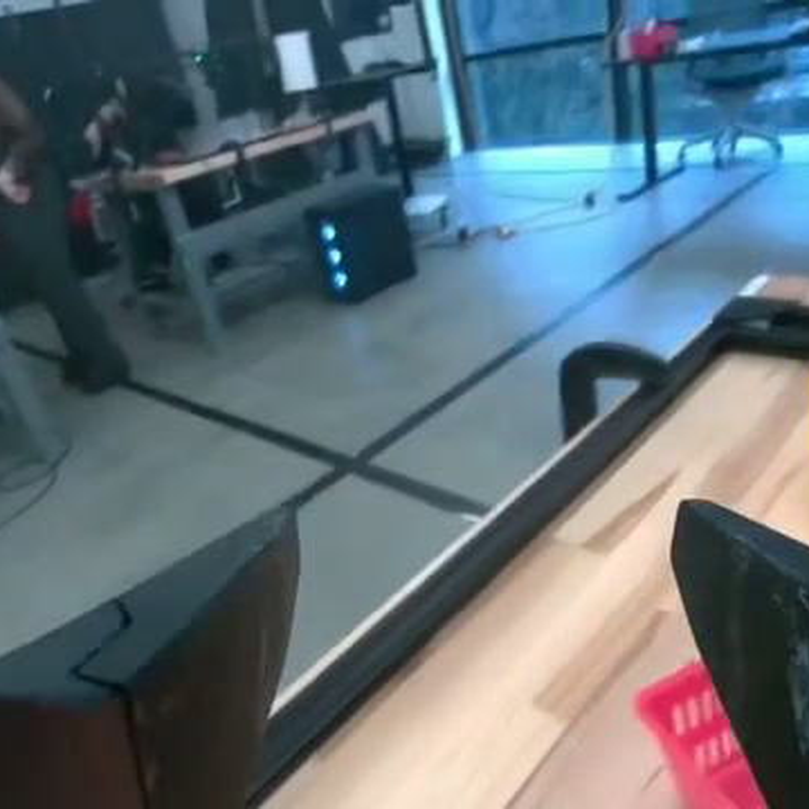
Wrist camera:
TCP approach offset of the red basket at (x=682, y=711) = 13.7 centimetres
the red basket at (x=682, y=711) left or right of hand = right
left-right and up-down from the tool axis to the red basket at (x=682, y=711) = 9.1 centimetres to the right, 15.8 centimetres down
